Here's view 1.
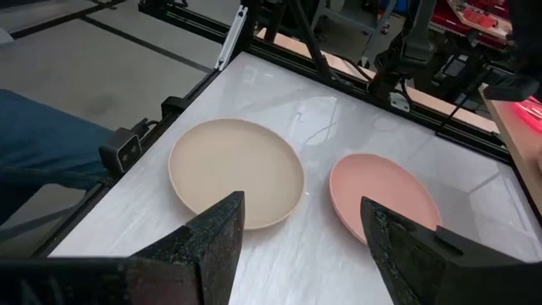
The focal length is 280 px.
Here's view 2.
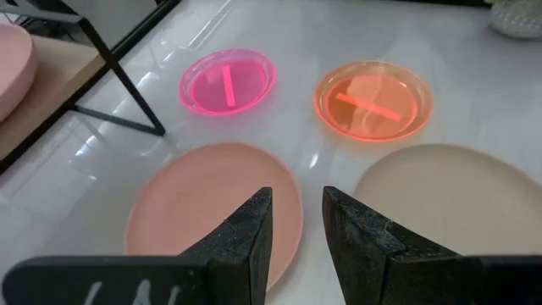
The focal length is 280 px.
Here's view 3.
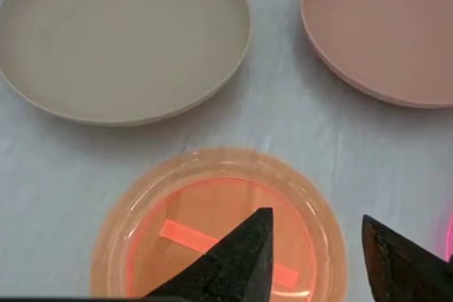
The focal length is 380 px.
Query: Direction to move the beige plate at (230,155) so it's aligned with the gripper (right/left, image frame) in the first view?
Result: right
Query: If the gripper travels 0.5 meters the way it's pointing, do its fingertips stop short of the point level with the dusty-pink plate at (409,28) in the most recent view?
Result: no
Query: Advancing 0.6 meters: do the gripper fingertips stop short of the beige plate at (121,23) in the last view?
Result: no
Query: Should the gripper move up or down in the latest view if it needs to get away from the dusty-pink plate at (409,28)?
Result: down
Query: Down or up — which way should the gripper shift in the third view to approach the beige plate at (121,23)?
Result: up
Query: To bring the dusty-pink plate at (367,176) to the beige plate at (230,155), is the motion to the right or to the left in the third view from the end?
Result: left
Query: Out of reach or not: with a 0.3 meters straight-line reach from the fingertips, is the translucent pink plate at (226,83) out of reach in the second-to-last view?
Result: yes
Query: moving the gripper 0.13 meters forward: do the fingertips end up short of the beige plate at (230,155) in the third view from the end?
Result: yes
